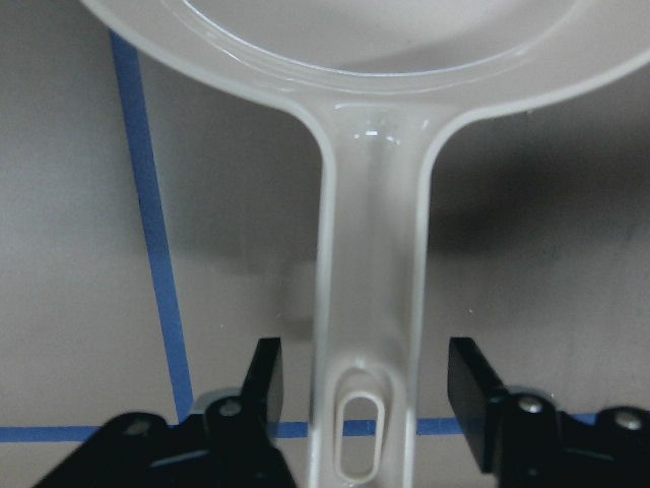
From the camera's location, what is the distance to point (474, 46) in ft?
0.59

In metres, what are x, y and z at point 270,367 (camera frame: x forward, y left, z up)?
(0.127, 0.017, -0.033)

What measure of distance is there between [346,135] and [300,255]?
7.6 centimetres

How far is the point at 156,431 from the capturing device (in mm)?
97

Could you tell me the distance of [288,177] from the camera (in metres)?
0.20

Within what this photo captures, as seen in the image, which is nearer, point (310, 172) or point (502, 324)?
point (310, 172)

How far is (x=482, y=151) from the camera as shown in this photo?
19.7cm

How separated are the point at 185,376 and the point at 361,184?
0.465ft

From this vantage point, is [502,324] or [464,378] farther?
[502,324]

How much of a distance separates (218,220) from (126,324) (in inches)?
2.75

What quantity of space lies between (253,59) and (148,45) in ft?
0.12

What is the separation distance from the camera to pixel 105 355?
0.23 m

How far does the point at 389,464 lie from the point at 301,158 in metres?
0.12

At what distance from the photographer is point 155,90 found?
19.1 cm

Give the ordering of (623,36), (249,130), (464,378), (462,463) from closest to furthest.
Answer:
1. (464,378)
2. (623,36)
3. (249,130)
4. (462,463)

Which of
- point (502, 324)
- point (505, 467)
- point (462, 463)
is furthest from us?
point (462, 463)

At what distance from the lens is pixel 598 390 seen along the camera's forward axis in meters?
0.23

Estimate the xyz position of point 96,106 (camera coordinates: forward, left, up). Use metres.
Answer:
(0.193, 0.096, 0.056)

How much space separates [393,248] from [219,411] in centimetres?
7.4

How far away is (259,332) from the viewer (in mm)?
224

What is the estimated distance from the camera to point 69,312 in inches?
8.74

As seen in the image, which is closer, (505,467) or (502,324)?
(505,467)

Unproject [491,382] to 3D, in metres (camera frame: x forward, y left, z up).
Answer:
(0.121, -0.040, -0.036)
